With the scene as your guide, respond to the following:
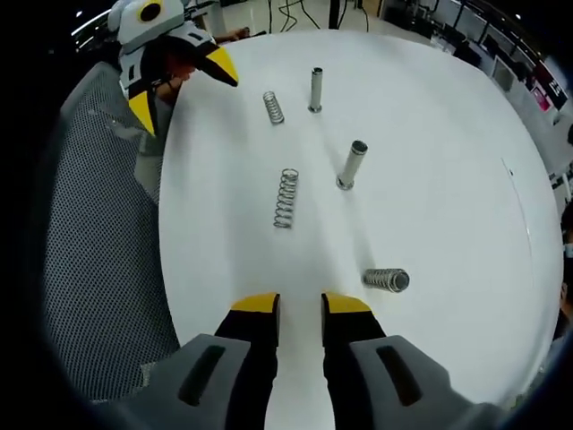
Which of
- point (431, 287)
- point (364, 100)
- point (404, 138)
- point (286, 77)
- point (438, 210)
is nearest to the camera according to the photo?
point (431, 287)

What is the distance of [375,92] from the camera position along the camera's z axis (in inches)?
8.72

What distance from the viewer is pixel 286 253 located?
0.159 m

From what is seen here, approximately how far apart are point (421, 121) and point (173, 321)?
395 mm

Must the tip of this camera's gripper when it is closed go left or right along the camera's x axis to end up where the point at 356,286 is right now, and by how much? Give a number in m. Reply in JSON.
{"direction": "right", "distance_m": 0.050}

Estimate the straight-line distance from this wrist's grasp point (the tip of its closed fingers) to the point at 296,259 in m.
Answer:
0.038

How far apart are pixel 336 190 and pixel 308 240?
54 millimetres

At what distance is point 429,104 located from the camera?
21.8cm

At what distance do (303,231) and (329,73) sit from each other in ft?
0.823

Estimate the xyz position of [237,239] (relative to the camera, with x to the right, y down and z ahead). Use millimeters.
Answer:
(-50, 24, 164)

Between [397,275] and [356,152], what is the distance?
8.5 cm

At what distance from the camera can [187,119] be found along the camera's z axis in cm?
22.1

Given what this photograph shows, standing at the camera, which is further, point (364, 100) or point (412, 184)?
point (364, 100)

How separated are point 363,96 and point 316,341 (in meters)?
0.296

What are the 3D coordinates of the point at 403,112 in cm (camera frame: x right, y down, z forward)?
(15.5, -14.1, 20.8)

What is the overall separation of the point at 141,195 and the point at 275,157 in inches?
7.00

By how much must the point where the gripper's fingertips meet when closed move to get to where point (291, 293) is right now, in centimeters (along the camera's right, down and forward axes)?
(-0.6, 0.5, 2.2)

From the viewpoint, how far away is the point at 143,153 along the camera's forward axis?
0.622 ft

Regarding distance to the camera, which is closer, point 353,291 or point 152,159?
point 353,291

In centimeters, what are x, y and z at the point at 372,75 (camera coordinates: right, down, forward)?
(13.4, -23.0, 23.8)

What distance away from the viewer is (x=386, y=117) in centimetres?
20.4

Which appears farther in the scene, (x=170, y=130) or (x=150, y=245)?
(x=170, y=130)

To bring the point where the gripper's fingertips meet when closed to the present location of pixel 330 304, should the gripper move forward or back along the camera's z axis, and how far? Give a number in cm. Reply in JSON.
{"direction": "back", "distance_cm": 3.5}

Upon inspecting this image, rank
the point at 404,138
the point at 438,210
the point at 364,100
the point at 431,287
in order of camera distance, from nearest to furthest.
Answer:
the point at 431,287 < the point at 438,210 < the point at 404,138 < the point at 364,100

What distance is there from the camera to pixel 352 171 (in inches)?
5.71

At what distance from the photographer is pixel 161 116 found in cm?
21.7

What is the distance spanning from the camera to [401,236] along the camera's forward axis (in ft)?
0.517
